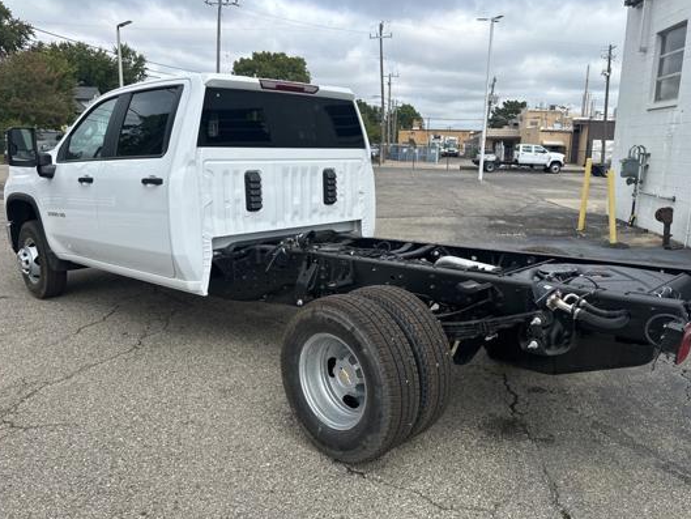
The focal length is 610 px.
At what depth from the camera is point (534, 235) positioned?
11.8m

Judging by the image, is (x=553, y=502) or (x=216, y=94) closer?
(x=553, y=502)

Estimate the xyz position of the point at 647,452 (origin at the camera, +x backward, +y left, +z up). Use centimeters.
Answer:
(-344, -173, -111)

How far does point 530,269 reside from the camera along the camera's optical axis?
377 centimetres

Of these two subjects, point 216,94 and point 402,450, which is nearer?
point 402,450

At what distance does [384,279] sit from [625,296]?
1513mm

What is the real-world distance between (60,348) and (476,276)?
140 inches

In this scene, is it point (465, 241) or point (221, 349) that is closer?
point (221, 349)

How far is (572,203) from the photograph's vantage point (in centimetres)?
1926

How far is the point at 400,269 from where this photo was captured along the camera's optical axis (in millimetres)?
3821

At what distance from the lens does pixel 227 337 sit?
536cm

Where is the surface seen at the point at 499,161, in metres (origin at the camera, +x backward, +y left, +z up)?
(-50.97, -13.02, 8.27)

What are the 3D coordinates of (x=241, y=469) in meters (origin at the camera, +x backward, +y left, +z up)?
(-3.23, 0.55, -1.11)

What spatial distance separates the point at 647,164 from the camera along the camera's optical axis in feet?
40.8

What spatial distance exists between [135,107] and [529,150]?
155ft

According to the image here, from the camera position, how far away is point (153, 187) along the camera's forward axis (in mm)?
4605

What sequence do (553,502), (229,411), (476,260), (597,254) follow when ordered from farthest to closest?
(597,254) → (476,260) → (229,411) → (553,502)

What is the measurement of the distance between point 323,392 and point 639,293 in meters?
1.78

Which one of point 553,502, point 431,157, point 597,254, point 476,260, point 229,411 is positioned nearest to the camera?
point 553,502

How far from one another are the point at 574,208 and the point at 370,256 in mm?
14786

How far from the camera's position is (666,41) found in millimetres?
12365

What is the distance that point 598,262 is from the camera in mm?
4040

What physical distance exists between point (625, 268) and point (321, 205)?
8.54 feet
